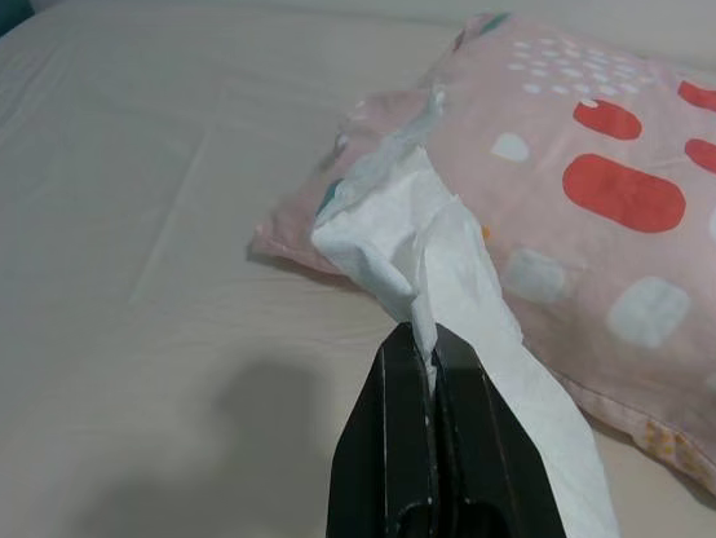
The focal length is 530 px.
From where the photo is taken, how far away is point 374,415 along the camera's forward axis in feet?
0.26

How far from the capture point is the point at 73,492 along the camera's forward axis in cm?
37.5

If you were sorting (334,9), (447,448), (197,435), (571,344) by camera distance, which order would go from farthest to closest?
(334,9) → (197,435) → (571,344) → (447,448)

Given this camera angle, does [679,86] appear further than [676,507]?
Yes

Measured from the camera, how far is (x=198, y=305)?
46.8cm

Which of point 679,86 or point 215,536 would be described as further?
point 679,86

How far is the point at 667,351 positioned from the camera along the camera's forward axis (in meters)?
0.31

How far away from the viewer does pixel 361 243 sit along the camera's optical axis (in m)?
0.11

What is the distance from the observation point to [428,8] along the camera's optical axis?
817 millimetres

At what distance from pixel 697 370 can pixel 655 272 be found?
6.3cm

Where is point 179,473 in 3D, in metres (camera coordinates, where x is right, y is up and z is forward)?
(-0.126, -0.145, 0.377)

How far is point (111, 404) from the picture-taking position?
41.6 centimetres

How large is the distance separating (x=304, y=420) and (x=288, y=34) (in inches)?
24.63

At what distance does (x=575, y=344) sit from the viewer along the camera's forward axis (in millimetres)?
339

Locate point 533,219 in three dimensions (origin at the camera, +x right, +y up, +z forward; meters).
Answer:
(0.116, 0.033, 0.344)

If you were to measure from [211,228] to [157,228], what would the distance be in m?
0.06

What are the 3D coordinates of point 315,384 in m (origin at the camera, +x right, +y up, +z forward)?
(-0.031, -0.089, 0.409)

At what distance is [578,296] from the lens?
32.7 centimetres

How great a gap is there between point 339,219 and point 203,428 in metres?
0.33

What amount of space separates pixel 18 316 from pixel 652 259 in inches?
20.19

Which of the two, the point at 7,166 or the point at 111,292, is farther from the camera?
the point at 7,166

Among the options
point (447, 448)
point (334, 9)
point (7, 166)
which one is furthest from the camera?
point (334, 9)

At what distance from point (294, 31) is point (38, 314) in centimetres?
55.2
